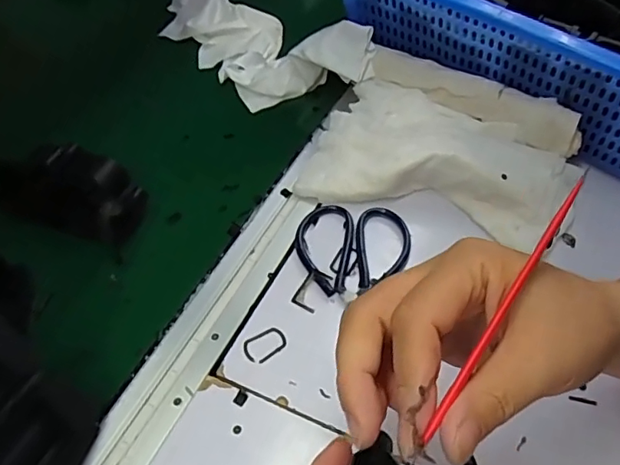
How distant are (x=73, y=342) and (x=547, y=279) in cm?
30.0

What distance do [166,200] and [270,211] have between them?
8.4 centimetres

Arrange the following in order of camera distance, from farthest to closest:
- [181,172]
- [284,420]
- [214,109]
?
[214,109] > [181,172] > [284,420]

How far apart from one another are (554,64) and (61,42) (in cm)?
62.0

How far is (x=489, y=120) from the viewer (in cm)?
41.8

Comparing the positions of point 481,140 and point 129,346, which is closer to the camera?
point 129,346

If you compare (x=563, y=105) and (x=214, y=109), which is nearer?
(x=563, y=105)

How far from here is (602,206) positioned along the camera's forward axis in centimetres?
40.2

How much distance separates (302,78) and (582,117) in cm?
25.3

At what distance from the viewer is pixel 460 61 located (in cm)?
44.0

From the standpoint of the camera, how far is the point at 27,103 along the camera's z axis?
0.659 metres

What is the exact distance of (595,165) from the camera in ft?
1.386

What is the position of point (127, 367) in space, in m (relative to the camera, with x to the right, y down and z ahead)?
(-0.113, 0.085, 0.345)

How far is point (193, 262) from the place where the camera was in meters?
0.394

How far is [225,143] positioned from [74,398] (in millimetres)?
246

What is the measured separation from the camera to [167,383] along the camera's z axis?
0.332 metres

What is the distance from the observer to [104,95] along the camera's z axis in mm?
626

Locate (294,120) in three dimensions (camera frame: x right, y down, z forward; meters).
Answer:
(-0.014, -0.106, 0.495)

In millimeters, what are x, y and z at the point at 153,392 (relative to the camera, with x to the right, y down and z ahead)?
(-93, 96, 329)

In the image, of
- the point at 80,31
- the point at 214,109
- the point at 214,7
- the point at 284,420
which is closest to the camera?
the point at 284,420

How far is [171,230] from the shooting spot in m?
0.413

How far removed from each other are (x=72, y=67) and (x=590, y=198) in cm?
62.3

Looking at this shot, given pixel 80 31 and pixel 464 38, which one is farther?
pixel 80 31
